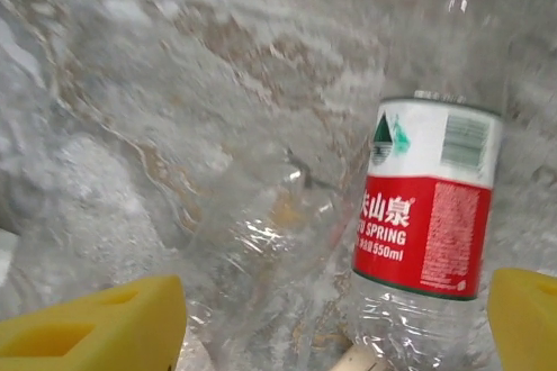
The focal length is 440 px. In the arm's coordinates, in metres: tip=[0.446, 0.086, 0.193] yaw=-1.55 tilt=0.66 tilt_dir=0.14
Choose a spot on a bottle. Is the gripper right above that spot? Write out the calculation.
Bottle: pixel (438, 132)
Going straight down, the gripper lands at: (360, 251)
Gap right in the picture: about 0.039 m
Gap up in the picture: about 0.055 m
Picture right, in the arm's axes = (cos(yaw), sin(yaw)) = (cos(-1.55), sin(-1.55)) = (0.021, -1.000)
Picture up, in the arm's axes = (-sin(yaw), cos(yaw)) = (1.000, 0.021)
Move = gap right * picture right + gap up * picture up = 0.039 * (0.021, -1.000) + 0.055 * (1.000, 0.021) = (0.056, -0.038) m
Target = tip + move = (0.446, 0.086) + (0.056, -0.038) = (0.502, 0.048) m
Distance to move = sqrt(0.056^2 + (-0.038)^2) = 0.068 m
Lined up (within 0.02 m)? 0.068 >= 0.02, so no
